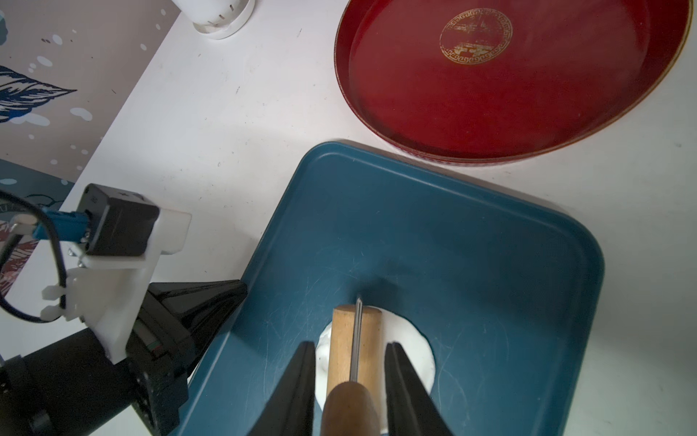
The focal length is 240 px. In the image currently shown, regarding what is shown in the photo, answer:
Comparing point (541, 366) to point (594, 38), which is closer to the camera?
point (541, 366)

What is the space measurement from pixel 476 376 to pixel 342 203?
0.169 metres

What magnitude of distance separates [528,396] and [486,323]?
4.7 centimetres

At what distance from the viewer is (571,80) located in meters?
0.206

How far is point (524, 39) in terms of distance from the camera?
228mm

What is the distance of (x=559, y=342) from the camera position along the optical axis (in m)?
0.167

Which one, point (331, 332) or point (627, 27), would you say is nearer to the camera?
point (331, 332)

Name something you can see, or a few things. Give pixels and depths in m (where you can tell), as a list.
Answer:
- wooden roller [343, 348]: 0.166 m
- blue board [490, 265]: 0.191 m
- roller handle [350, 408]

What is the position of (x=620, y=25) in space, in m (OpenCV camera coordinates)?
(0.229, -0.149, 0.206)

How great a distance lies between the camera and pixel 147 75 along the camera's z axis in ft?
1.369

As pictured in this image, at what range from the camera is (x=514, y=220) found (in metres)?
0.193

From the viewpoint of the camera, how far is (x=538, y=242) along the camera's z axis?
185 mm

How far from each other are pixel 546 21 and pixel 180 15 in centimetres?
54.8

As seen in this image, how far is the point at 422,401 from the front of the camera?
0.067 meters

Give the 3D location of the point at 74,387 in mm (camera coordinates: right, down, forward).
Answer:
(-155, 90, 137)

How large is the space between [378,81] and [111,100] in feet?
1.715

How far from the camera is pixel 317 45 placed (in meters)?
0.313

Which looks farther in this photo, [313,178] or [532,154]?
[313,178]
